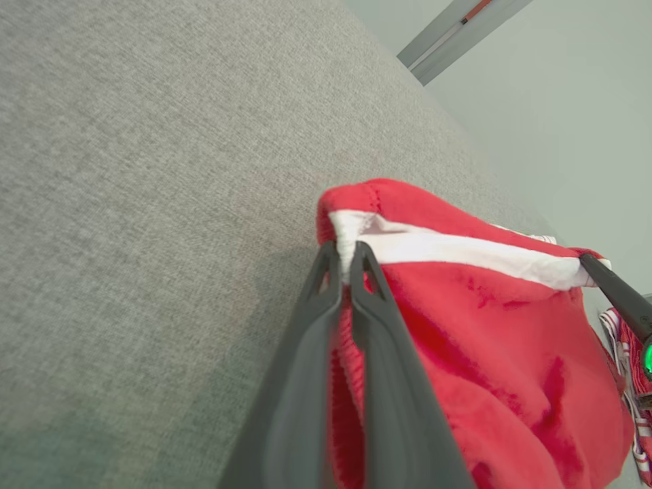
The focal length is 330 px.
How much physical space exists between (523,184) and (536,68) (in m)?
0.261

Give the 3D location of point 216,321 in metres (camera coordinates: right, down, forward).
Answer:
(-0.037, 0.026, 0.113)

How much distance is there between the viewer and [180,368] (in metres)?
0.103

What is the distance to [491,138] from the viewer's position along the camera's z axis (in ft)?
2.145

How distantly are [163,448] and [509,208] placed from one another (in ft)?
1.085

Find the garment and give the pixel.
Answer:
[498, 353]

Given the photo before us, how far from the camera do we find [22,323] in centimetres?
8.5

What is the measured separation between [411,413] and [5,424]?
9.5cm

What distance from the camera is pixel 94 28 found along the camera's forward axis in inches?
4.69

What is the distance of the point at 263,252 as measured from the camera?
0.131m

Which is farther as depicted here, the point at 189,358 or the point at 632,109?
the point at 632,109

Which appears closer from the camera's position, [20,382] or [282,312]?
[20,382]

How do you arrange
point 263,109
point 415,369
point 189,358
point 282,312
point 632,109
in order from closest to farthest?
point 415,369, point 189,358, point 282,312, point 263,109, point 632,109

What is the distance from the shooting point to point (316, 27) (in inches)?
8.47

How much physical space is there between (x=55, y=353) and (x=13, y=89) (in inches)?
3.18

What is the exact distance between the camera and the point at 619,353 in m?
0.371

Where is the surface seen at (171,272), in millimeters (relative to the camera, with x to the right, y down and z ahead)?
(-50, 9, 109)

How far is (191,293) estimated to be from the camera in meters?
0.111
